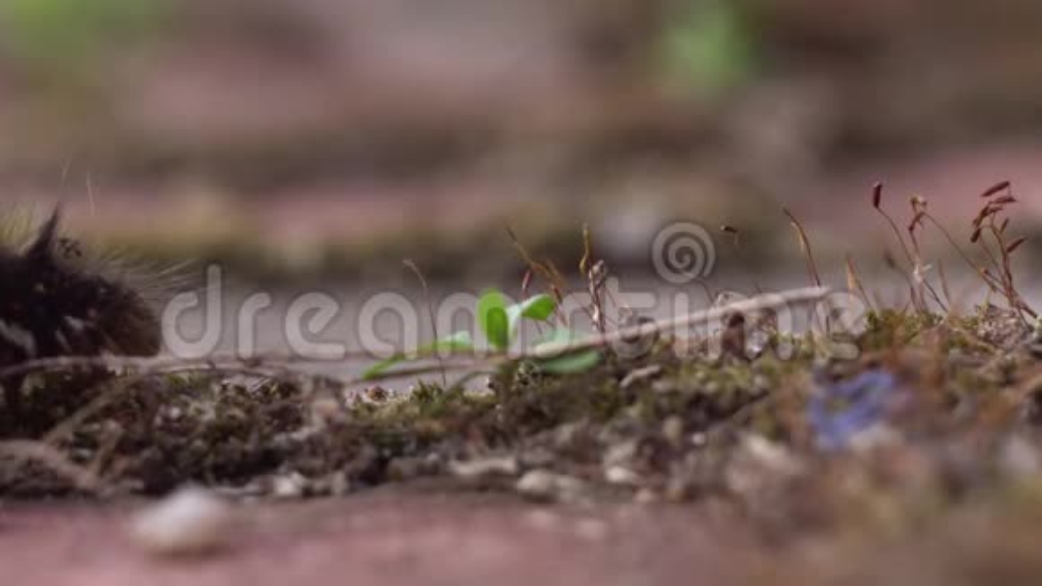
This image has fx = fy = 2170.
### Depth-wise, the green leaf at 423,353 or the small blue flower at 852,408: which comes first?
the small blue flower

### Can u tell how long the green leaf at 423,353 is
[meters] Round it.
0.01 m

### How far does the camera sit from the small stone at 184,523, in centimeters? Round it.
16 cm

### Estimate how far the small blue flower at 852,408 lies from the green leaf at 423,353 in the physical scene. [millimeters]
42 mm

